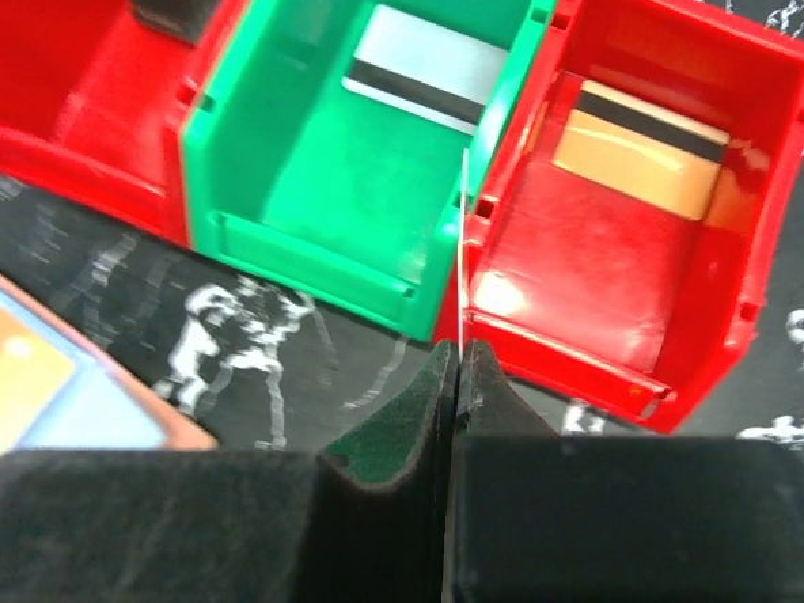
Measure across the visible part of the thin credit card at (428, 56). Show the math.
Physical size ~ 5.3 cm
Opposite edges: (408, 112), (440, 26)
Size in pixels = sqrt((440 - 408)**2 + (112 - 26)**2) = 92 px
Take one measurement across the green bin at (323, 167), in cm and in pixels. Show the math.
Physical size ~ 12.0 cm
Opposite edges: (228, 45), (495, 146)
Size in pixels = sqrt((495 - 228)**2 + (146 - 45)**2) = 285 px
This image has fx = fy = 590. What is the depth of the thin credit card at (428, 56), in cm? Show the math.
Depth = focal length * physical size / size in pixels = 590 * 5.3 / 92 = 34.0 cm
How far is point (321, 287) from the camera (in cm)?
27.3
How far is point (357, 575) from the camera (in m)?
0.046
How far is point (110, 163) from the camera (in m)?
0.314
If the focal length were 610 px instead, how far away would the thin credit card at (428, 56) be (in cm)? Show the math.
Depth = focal length * physical size / size in pixels = 610 * 5.3 / 92 = 35.1 cm
